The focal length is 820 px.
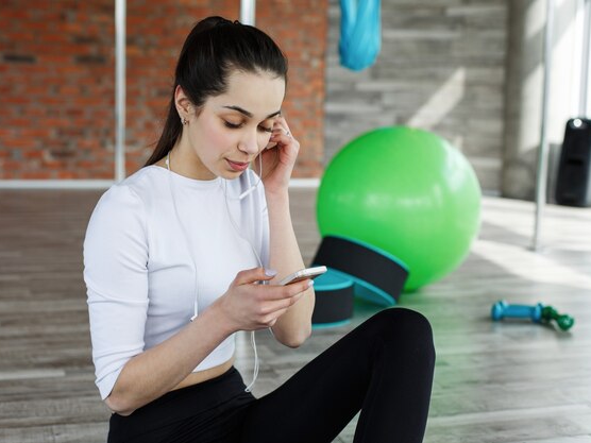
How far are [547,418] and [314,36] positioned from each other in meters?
6.42

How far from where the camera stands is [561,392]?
2457 millimetres

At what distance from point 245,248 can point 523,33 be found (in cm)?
679

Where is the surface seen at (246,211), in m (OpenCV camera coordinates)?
(-0.09, -0.02, 1.53)

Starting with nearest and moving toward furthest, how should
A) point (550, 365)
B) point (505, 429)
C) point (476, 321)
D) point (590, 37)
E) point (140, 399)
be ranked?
point (140, 399) → point (505, 429) → point (550, 365) → point (476, 321) → point (590, 37)

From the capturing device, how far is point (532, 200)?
24.8ft

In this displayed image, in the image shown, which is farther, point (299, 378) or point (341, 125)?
point (341, 125)

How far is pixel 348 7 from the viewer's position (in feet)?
12.5

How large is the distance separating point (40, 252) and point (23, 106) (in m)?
3.45

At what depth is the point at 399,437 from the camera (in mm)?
1277

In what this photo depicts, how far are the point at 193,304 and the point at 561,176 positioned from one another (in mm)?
6120

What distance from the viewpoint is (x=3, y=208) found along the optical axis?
6.22 metres

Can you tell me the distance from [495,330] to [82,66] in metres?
5.61

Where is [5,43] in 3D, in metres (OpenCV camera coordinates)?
(-2.63, -1.62, 7.47)

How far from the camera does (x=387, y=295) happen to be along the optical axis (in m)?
3.37

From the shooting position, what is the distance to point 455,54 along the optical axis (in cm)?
813

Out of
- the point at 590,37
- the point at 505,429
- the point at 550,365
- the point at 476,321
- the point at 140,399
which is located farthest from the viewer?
the point at 590,37

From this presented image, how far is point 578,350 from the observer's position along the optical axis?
9.53ft

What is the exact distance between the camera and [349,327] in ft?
10.3

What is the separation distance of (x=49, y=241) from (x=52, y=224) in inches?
26.0

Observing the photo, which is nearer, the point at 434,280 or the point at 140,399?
the point at 140,399

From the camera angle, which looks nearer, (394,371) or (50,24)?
(394,371)

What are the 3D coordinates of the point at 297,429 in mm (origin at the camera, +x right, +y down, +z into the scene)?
(3, 359, 1419)
